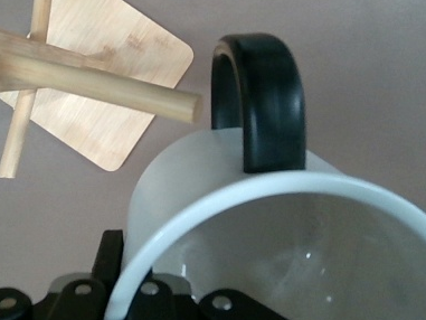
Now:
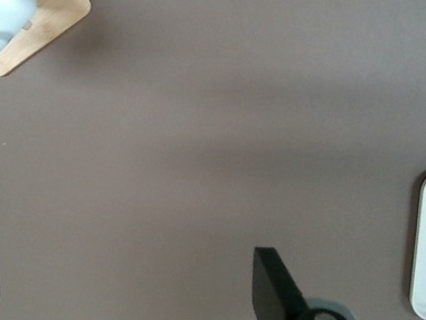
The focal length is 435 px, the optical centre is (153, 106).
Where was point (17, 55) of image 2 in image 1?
[128, 138]
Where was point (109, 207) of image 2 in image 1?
hidden
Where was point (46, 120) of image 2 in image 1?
hidden
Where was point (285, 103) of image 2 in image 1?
out of view
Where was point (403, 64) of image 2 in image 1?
out of view
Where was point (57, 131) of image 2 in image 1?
hidden
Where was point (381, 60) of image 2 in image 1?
out of view
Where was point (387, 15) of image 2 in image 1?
out of view
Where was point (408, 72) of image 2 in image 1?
out of view
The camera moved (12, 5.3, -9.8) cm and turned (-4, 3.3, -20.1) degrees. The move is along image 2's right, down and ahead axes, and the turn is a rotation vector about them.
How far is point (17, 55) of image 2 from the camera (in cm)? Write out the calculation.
Same point in image 1: (128, 138)
Lens distortion: small
Corrected for the turn = (128, 138) rotated by (4, -3.3, 20.1) degrees = (99, 93)
Parallax in x = 99 − 17 = 82 px
Pixels from centre = 99 − 153 = -54 px
Depth = (focal length × move right − pixels from centre × move ahead) / parallax = (435 × 12 − (-54) × (-9.8)) / 82 = (5220 − 529.2) / 82 = 4690.8 / 82 = 57.2 cm
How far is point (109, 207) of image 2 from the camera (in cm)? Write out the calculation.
Same point in image 1: hidden, so can't triangulate
Depth ≈ 59.6 cm
